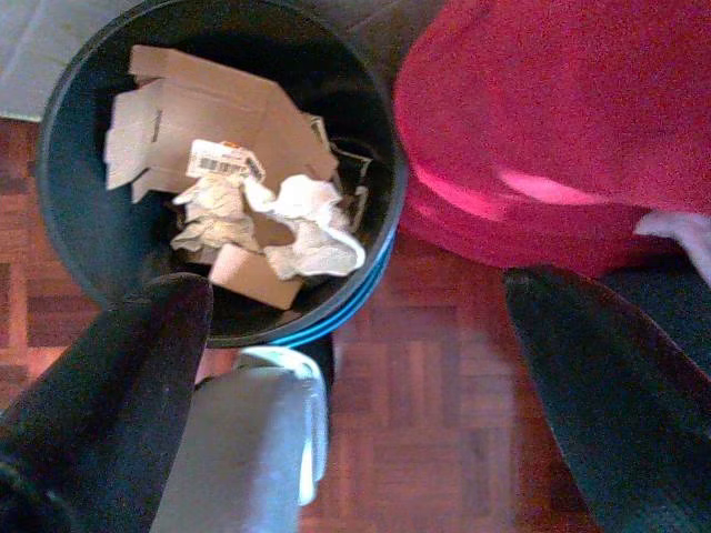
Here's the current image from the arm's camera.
Input: How far is the red cushion at (532, 122) from where the picture was taken (meters)? Roughly is fine. Number only.
Output: 0.19
Input: Which is closer to where the photo was taken from, the point at (128, 510) or the black bin at (70, 221)?
Output: point at (128, 510)
Input: The point at (32, 342) vs the point at (130, 408): is the first one nearer the camera? Reply YES or NO.
Output: NO
Input: So how far away from us is the point at (208, 303) in this picture (meters)? Roughly is fine. Number only.
Output: 0.10
Input: how far between the red cushion at (532, 122) and the point at (32, 342)
(in meters) Roughly is fine. Number only.
Output: 0.71
Input: the depth at the point at (148, 160) (meters)? Roughly is fine. Number only.
Output: 0.42
